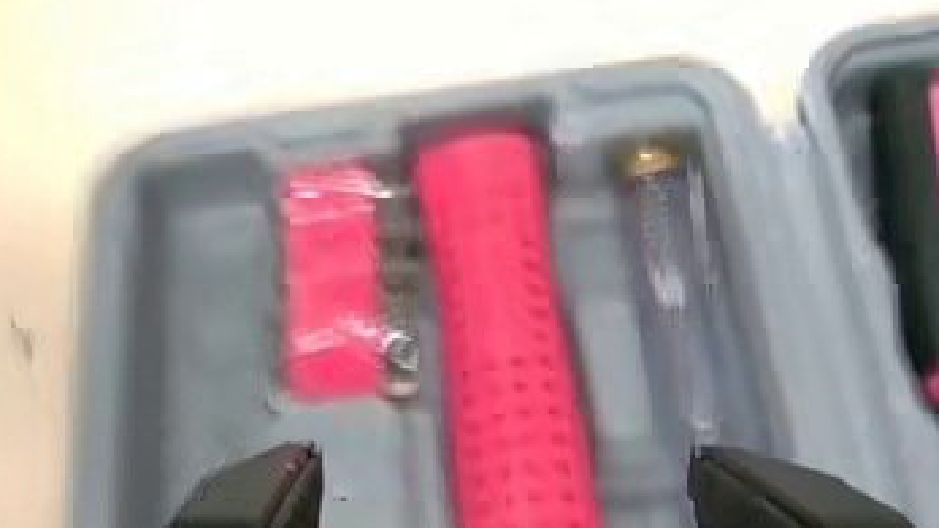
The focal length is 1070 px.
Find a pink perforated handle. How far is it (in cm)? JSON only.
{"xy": [512, 418], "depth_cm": 16.7}
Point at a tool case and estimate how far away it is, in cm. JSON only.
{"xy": [182, 396], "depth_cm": 19.2}
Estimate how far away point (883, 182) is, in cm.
18.3
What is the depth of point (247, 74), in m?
0.233
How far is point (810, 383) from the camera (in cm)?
16.6
